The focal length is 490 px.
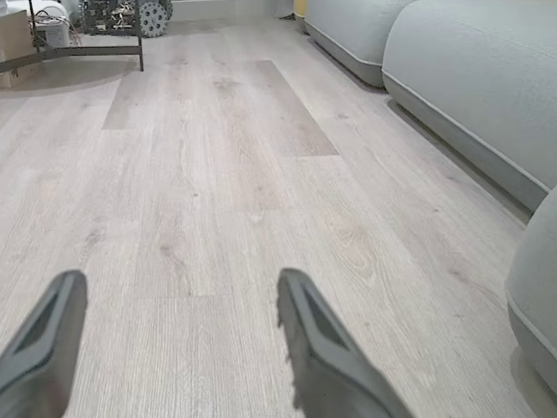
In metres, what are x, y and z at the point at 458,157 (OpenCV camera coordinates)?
(0.497, -0.145, 1.477)

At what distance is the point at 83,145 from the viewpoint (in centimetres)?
148.3

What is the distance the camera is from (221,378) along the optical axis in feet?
2.353

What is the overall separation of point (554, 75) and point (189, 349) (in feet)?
2.897

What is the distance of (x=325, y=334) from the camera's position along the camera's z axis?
93mm

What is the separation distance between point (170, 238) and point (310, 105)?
995 mm

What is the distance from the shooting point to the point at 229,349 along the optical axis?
0.770 m

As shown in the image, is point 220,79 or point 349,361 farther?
point 220,79

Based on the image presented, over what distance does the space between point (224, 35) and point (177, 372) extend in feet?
8.871

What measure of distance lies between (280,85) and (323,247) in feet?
4.007

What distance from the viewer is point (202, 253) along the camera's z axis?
997 mm

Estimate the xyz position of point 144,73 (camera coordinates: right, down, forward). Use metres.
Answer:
(-0.639, -0.653, 2.274)

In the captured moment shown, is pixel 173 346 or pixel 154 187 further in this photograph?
pixel 154 187

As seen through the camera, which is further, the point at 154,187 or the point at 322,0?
the point at 322,0

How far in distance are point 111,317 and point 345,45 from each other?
170.7cm

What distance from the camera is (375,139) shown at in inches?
62.11

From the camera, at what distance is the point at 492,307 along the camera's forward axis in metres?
0.905

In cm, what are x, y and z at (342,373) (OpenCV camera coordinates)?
(1.0, 2.6, 8.0)

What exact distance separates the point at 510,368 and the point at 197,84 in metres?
1.711

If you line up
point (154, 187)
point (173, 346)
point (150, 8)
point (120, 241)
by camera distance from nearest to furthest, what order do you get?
1. point (173, 346)
2. point (120, 241)
3. point (154, 187)
4. point (150, 8)

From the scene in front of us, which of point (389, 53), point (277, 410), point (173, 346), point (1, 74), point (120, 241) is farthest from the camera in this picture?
point (1, 74)

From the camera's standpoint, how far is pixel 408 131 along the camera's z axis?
5.393ft

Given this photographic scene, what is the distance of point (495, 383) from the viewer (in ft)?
2.468
